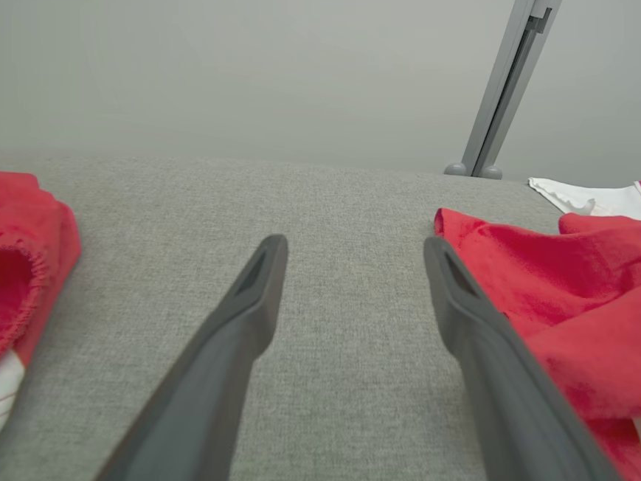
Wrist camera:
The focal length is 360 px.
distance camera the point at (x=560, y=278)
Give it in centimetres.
20.1
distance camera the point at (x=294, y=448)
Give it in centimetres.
14.2
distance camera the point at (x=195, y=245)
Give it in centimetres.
22.9
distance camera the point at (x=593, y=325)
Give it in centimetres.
14.0
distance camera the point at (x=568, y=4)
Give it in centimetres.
45.0
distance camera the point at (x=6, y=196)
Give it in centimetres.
20.2
